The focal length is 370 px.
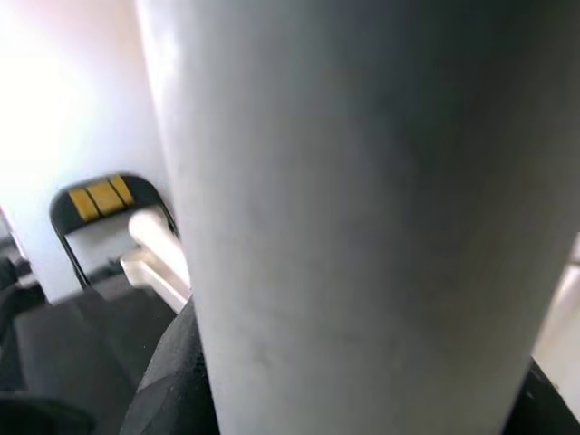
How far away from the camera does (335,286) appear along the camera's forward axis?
0.161ft

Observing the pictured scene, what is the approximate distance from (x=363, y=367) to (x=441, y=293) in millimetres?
16

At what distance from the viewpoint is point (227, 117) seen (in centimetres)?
4.6

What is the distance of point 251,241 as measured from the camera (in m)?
0.05

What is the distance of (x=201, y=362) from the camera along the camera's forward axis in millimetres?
68

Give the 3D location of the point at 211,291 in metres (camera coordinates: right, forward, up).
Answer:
(-0.013, 0.058, -0.012)

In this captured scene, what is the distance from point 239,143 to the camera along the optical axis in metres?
0.05

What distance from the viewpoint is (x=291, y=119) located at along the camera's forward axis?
0.04 meters

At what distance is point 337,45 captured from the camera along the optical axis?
0.130 ft

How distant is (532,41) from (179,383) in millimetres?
70

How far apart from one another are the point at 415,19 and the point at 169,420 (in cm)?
6.7

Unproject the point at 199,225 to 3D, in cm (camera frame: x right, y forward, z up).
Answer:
(-1.4, 5.5, -0.1)

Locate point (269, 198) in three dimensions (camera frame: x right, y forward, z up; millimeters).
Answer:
(-3, 48, 2)

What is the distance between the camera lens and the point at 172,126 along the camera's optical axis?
0.168 feet

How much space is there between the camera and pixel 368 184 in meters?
0.04

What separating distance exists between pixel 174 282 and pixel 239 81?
1.247 ft

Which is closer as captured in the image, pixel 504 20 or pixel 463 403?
pixel 504 20

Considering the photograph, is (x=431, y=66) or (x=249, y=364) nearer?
(x=431, y=66)
